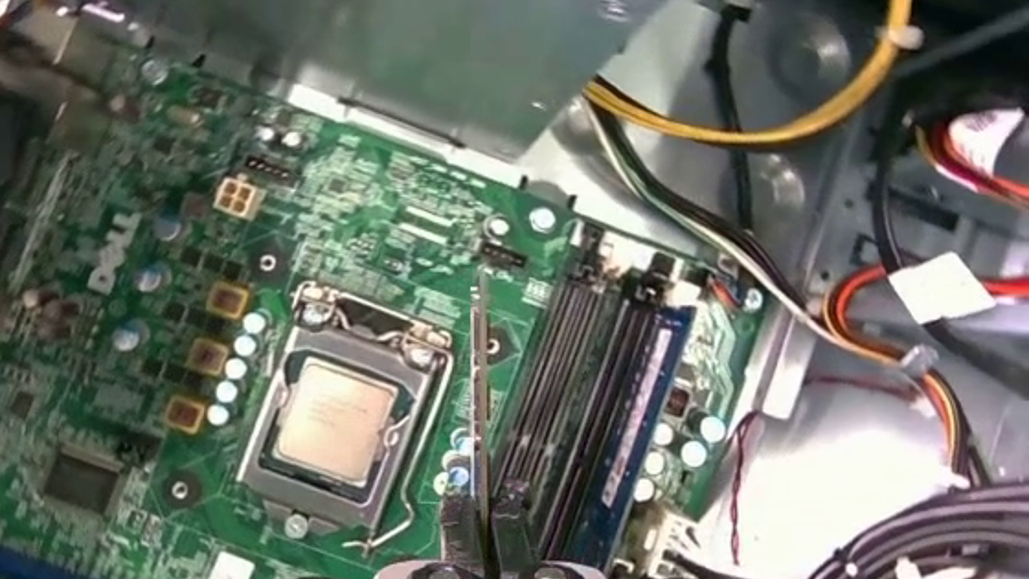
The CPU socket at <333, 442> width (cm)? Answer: 5.0
